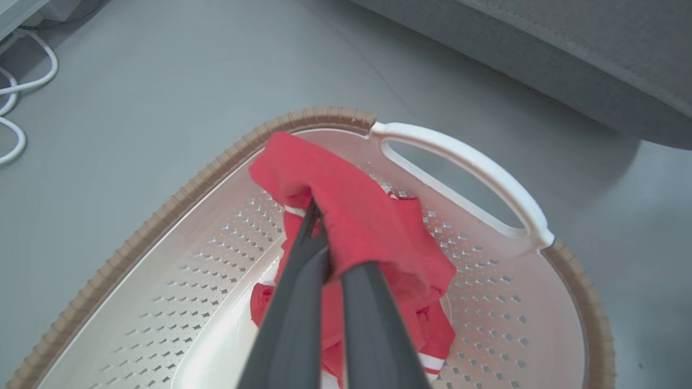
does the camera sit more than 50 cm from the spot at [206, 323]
Nope
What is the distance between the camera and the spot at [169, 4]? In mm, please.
About 407 mm
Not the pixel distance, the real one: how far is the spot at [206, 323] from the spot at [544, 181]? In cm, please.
About 39.7 cm
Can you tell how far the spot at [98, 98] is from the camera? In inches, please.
About 14.0 in
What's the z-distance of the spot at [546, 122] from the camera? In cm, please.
About 35.3 cm
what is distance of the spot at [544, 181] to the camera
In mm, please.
About 331 mm
